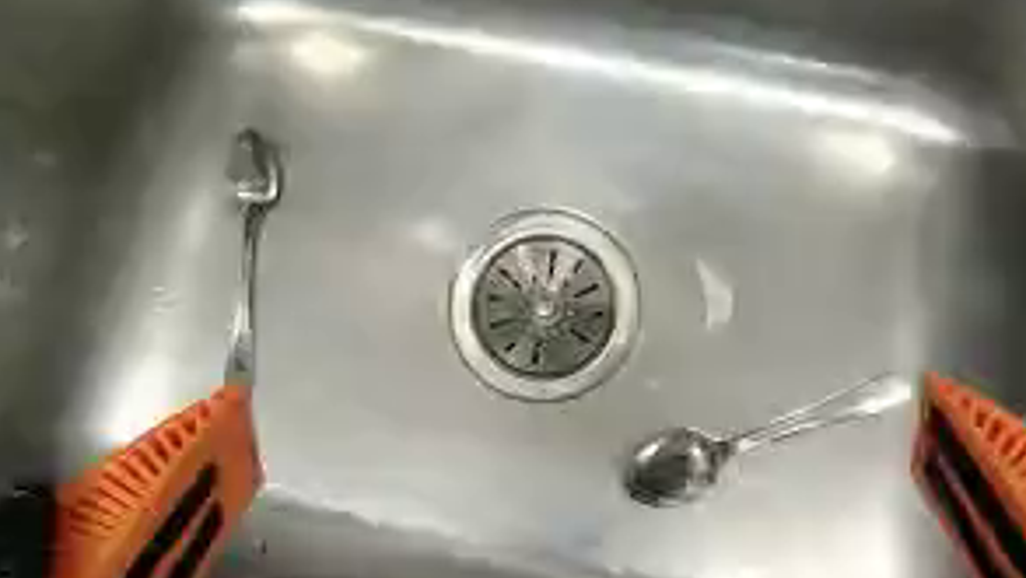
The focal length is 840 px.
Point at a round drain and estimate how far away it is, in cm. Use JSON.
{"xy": [551, 289], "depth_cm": 50.6}
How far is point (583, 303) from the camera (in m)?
0.50
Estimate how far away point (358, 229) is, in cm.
50.8
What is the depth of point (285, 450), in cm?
48.0
